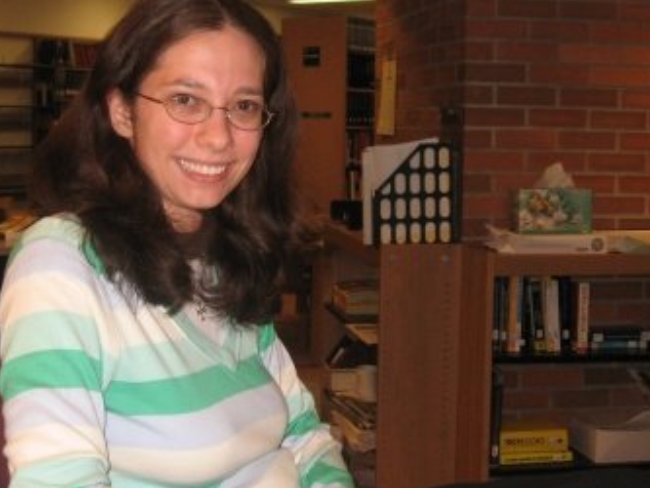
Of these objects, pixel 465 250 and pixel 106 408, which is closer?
pixel 106 408

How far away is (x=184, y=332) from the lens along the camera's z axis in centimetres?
137

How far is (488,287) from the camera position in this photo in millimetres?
3365

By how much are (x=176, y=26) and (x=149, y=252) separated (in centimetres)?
29

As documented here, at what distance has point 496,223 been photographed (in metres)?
3.68

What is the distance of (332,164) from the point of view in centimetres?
837

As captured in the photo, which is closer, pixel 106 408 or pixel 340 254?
pixel 106 408

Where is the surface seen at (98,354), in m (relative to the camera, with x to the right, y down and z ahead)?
(-0.26, 0.13, 1.23)

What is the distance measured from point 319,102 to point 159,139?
23.2 ft

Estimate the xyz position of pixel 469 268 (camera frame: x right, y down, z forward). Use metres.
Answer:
(0.47, 0.08, 3.51)

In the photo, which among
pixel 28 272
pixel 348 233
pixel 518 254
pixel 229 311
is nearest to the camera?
pixel 28 272

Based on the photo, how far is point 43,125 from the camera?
10.6 metres

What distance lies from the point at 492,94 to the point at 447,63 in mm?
228

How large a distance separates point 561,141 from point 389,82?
3.12 ft

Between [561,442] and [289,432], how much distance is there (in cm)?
219

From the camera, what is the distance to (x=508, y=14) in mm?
3602

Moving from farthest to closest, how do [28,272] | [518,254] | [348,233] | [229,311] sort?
[348,233], [518,254], [229,311], [28,272]

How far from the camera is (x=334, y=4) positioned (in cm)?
1250

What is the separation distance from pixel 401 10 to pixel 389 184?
1.07 meters

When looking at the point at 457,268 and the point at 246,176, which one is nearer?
the point at 246,176

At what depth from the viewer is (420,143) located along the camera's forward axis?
350 cm

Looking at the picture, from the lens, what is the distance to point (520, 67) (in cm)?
363

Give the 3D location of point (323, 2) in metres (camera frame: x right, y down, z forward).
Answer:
(-0.02, -2.81, 12.30)
